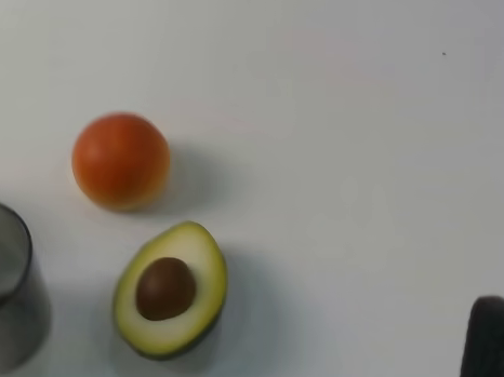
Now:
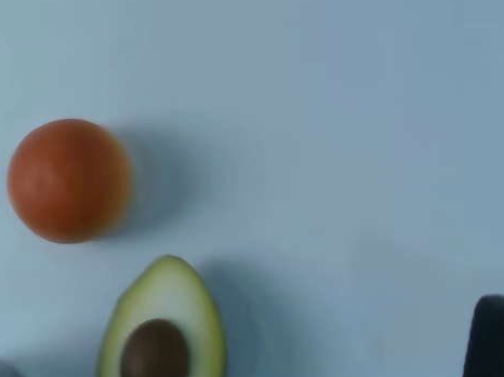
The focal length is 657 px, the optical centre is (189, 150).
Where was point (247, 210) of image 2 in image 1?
[258, 217]
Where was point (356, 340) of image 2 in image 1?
[334, 335]
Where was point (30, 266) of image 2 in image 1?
[71, 222]
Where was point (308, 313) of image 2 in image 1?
[296, 305]
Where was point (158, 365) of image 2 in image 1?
[169, 285]
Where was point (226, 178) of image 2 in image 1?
[246, 192]
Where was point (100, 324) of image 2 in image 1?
[117, 277]
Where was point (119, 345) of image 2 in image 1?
[137, 274]
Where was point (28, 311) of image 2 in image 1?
[60, 255]
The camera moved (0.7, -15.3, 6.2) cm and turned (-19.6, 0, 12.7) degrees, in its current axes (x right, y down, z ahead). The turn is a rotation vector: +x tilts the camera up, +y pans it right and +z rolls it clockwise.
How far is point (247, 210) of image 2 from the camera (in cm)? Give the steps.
Match in image 1: (258, 217)
Lens distortion: small
With the camera's turn undone = (258, 217) rotated by (19.6, 0, -12.7) degrees = (248, -27)
Shift in y = -27 − 210 = -237 px
Pixels from centre = -27 − 150 = -177 px
Depth = (focal length × move down − pixels from centre × move ahead) / shift = (657 × (-15.3) − (-177) × 6.2) / (-237) = (-10052.1 − (-1097.4)) / (-237) = -8954.7 / (-237) = 37.8 cm
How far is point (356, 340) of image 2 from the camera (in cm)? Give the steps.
Match in image 1: (334, 335)
Lens distortion: small
With the camera's turn undone = (334, 335) rotated by (19.6, 0, -12.7) degrees = (342, 72)
Shift in y = 72 − 340 = -268 px
Pixels from centre = 72 − 150 = -78 px
Depth = (focal length × move down − pixels from centre × move ahead) / shift = (657 × (-15.3) − (-78) × 6.2) / (-268) = (-10052.1 − (-483.6)) / (-268) = -9568.5 / (-268) = 35.7 cm
